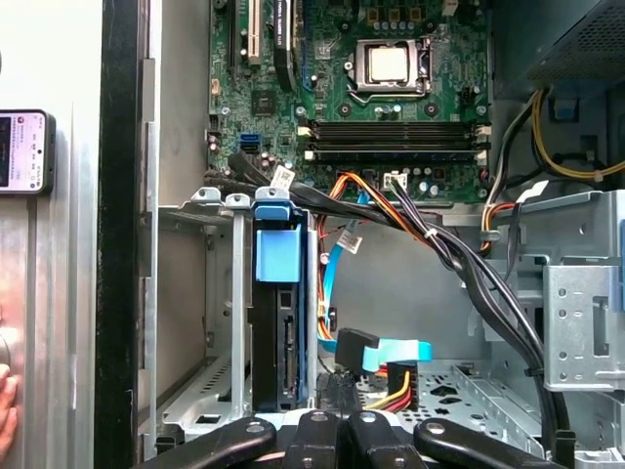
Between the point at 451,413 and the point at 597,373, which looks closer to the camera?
the point at 597,373

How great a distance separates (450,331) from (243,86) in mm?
287

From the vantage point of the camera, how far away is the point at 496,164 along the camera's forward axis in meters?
0.335

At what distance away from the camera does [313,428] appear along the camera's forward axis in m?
0.107

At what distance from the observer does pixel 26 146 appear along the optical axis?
349 millimetres

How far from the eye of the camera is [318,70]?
33.9 centimetres

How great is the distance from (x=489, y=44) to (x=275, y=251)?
290mm

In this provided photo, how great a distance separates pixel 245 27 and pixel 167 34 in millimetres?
101

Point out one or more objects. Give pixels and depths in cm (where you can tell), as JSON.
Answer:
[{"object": "disk", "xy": [281, 343], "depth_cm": 19.9}, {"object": "black case wall", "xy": [121, 244], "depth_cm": 18.0}, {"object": "flat blue data cable", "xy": [396, 351]}, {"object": "grey drive cage", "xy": [220, 293], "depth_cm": 34.9}]

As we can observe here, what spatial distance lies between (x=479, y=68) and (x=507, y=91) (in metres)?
0.031

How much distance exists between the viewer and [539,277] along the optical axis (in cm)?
33.2

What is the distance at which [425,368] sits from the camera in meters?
0.338

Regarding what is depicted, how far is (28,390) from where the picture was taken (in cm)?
35.8

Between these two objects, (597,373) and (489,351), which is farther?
(489,351)

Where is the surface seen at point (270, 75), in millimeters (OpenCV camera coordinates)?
(-37, -144, 340)

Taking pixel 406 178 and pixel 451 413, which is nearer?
pixel 451 413

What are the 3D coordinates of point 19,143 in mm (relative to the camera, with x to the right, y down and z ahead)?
(-269, -88, 350)

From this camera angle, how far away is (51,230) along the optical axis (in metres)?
0.360
